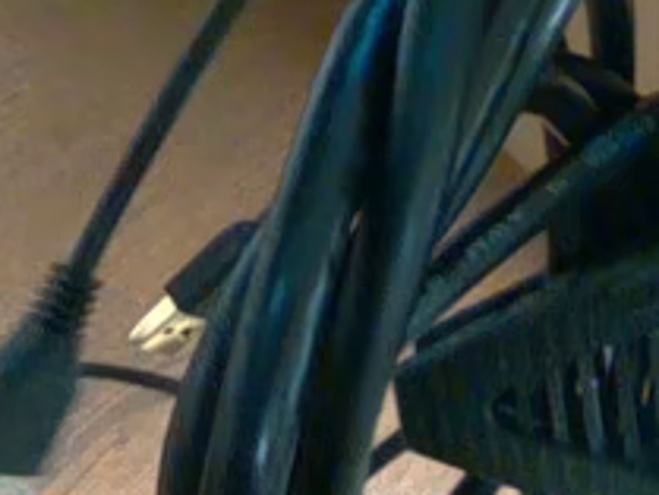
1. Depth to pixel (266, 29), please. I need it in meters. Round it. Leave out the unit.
0.76
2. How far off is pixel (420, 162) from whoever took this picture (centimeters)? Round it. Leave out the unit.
9
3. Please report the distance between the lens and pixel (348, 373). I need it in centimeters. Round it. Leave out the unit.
10
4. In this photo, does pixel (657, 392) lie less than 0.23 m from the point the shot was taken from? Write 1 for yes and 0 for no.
1
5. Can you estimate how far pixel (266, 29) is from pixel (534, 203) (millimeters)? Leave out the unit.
645
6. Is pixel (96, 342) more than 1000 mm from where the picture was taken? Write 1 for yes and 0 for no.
0
